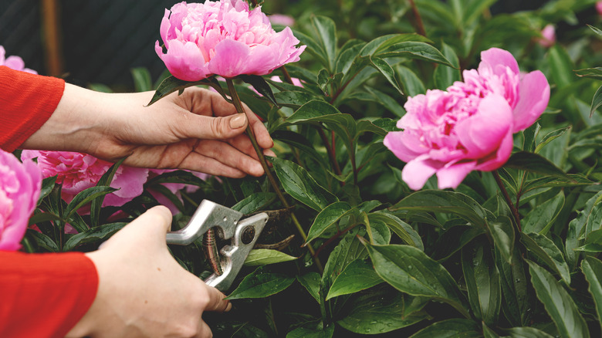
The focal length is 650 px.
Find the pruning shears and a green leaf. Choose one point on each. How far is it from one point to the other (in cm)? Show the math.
Pruning shears: at (225, 230), depth ~ 60.5 cm
Green leaf: at (415, 274), depth ~ 52.4 cm
Difference in the image plane ~ 16.4 cm
Depth difference = 60.5 - 52.4 = 8.1 cm
Total distance = sqrt(difference in the image plane**2 + depth difference**2) = sqrt(16.4**2 + 8.1**2) = 18.3 cm
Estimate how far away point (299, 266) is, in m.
0.644
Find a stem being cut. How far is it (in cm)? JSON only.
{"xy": [269, 173], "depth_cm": 64.1}
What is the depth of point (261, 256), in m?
0.613
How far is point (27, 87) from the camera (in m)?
0.665
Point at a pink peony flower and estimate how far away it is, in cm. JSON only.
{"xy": [468, 122], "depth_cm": 45.8}
